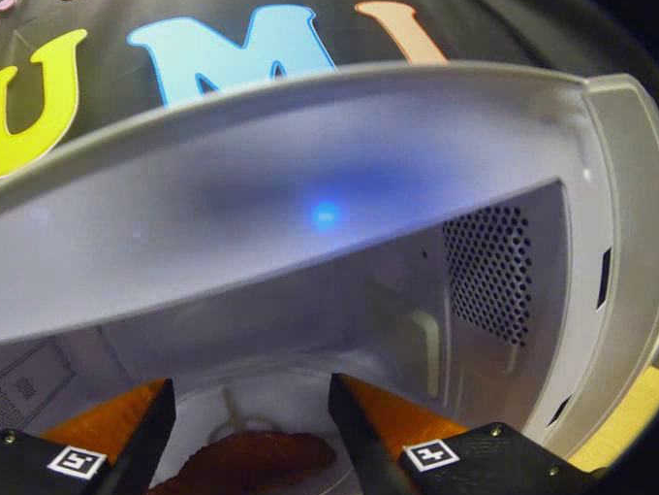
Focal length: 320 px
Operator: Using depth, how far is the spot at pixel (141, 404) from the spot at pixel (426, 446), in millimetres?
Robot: Roughly 115 mm.
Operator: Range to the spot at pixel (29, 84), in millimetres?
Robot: That's 288 mm.
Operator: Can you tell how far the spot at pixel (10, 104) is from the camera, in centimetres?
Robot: I'd estimate 27.8 cm.
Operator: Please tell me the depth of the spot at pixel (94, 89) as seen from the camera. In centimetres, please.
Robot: About 33.1 cm.
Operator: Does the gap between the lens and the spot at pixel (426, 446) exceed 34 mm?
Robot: yes
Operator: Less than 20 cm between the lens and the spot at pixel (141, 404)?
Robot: yes
